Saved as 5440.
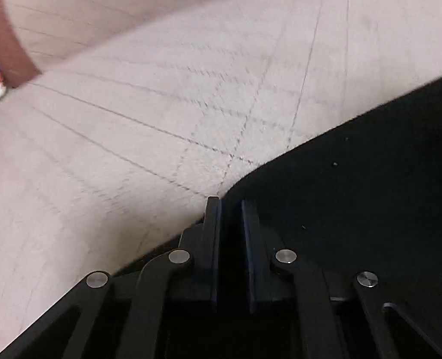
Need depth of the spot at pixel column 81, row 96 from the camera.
Approximately 0.241 m.
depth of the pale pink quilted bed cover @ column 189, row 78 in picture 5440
Approximately 0.221 m.
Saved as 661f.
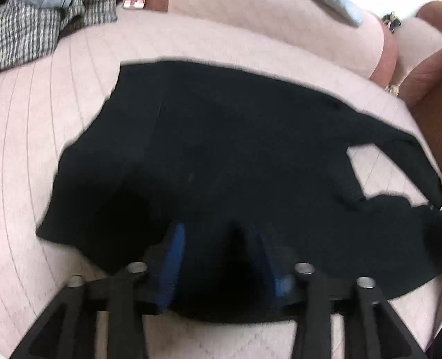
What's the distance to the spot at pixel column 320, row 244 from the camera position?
Approximately 0.147 m.
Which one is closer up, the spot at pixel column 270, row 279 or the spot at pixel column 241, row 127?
The spot at pixel column 270, row 279.
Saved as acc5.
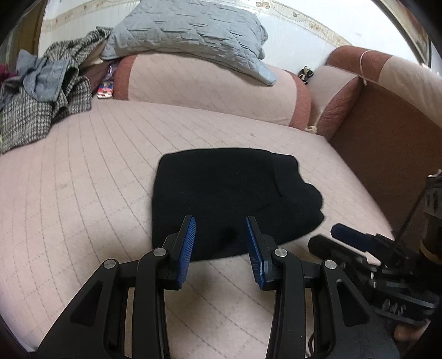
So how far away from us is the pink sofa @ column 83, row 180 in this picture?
Approximately 0.194 m.
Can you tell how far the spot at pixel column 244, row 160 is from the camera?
Approximately 0.212 m.
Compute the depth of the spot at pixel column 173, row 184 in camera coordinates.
Approximately 0.180 m.
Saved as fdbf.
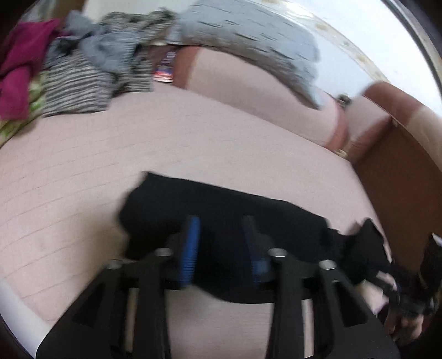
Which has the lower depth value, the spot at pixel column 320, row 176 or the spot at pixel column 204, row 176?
The spot at pixel column 204, row 176.
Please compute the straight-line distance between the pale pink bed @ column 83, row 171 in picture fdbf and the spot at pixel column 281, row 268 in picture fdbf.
Approximately 0.262 m.
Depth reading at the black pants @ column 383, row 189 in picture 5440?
Approximately 0.136 m.
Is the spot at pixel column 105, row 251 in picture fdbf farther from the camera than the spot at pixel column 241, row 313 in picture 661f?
Yes.
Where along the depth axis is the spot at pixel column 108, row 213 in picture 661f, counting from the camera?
Approximately 0.126 m.
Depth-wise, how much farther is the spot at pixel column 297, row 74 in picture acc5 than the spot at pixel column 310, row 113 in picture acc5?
Approximately 0.096 m.
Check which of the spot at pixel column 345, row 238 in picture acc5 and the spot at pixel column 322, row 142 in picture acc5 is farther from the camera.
The spot at pixel column 322, row 142 in picture acc5.
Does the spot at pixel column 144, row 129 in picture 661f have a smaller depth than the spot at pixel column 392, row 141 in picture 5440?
No.
